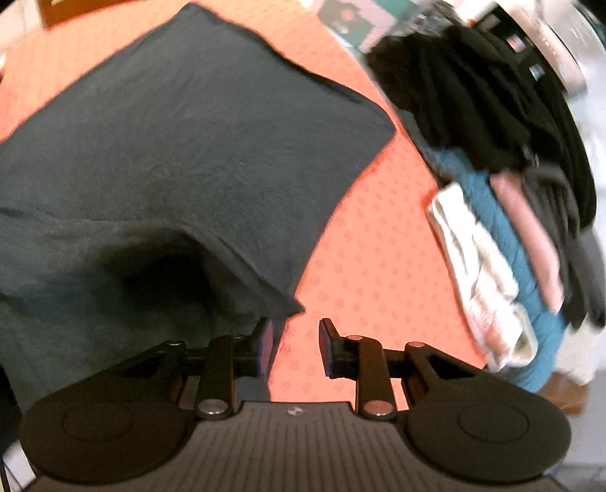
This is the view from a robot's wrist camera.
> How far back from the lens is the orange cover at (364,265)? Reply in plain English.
Roughly 31.1 cm.
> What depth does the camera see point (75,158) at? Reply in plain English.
That's 21.7 cm.
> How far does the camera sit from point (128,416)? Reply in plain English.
4.6 cm.
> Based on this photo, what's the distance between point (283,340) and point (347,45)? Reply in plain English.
They're about 51.7 cm apart.
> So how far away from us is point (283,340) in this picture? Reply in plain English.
Approximately 26.2 cm.
